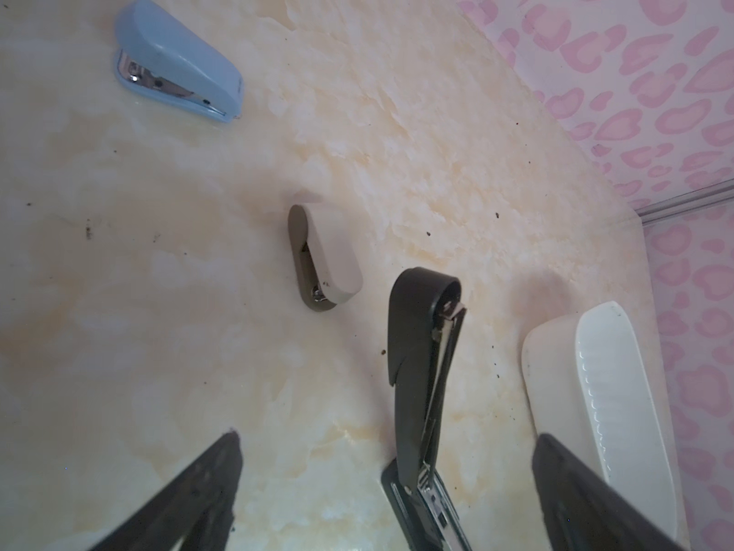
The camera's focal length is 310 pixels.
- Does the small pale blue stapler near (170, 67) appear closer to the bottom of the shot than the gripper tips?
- No
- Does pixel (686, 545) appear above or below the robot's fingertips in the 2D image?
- Below
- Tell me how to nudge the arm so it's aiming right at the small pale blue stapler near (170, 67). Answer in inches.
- Left 4.2 inches and up 4.2 inches
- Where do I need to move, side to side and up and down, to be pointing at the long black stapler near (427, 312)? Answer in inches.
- Right 0.8 inches and up 0.7 inches
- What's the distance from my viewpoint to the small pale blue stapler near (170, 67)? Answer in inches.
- ~6.3 inches
